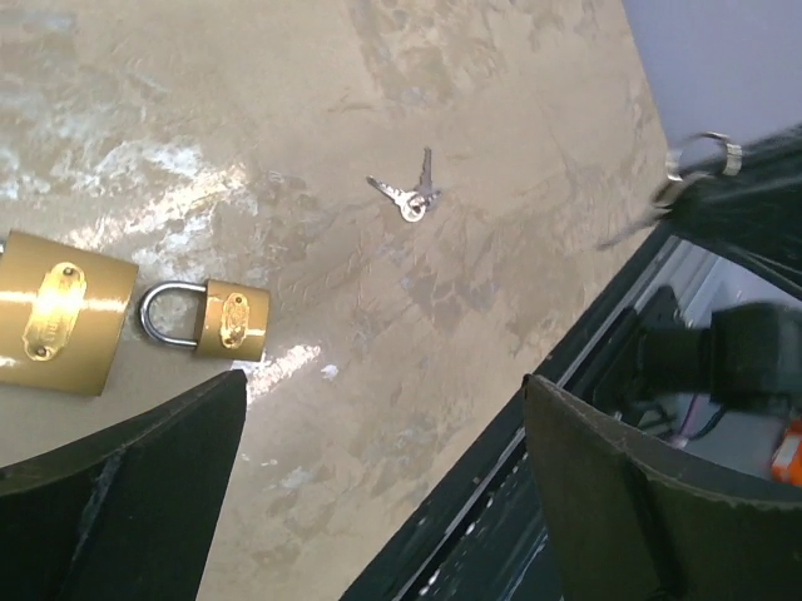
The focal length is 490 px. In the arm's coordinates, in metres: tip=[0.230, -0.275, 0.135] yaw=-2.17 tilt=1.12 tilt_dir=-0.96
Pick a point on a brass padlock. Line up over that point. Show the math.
Brass padlock: at (65, 294)
Going straight down, the gripper lands at: (246, 384)
Offset right in the picture ~ -0.080 m
Offset up in the picture ~ 0.034 m
Picture right, in the arm's axes = (cos(yaw), sin(yaw)) = (cos(-2.17), sin(-2.17)) = (-0.564, -0.826)
Picture up, in the arm's axes = (-sin(yaw), cos(yaw)) = (0.826, -0.564)
Move = offset right * picture right + offset up * picture up = -0.080 * (-0.564, -0.826) + 0.034 * (0.826, -0.564) = (0.073, 0.047) m
New position = tip + move = (0.230, -0.275) + (0.073, 0.047) = (0.303, -0.228) m
Distance to move = sqrt(0.073**2 + 0.047**2) = 0.087 m
Lined up to begin with (within 0.02 m)? 0.087 >= 0.02, so no
